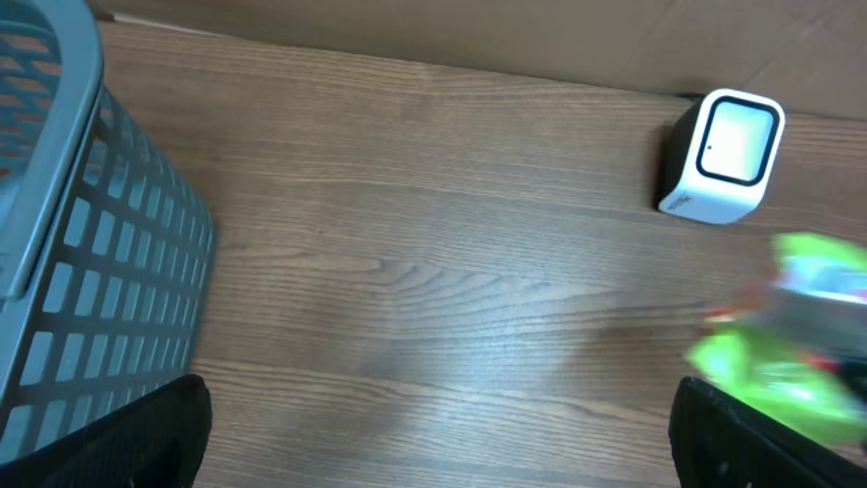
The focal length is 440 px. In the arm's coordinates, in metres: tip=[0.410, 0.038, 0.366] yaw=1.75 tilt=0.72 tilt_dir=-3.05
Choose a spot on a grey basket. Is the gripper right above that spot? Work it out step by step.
Grey basket: at (106, 225)
Spot straight below the gripper: (407, 371)
Offset right in the picture ~ -0.193 m
Offset up in the picture ~ 0.090 m
Picture right, in the arm's axes = (cos(yaw), sin(yaw)) = (cos(1.75), sin(1.75)) = (-0.178, 0.984)
Picture up, in the arm's axes = (-sin(yaw), cos(yaw)) = (-0.984, -0.178)
Move = offset right * picture right + offset up * picture up = -0.193 * (-0.178, 0.984) + 0.090 * (-0.984, -0.178) = (-0.054, -0.206) m
Goal = tip + move = (0.410, 0.038) + (-0.054, -0.206) = (0.356, -0.168) m
Distance to move = sqrt((-0.054)**2 + (-0.206)**2) = 0.213 m
Lined up (within 0.02 m)? 0.213 >= 0.02, so no
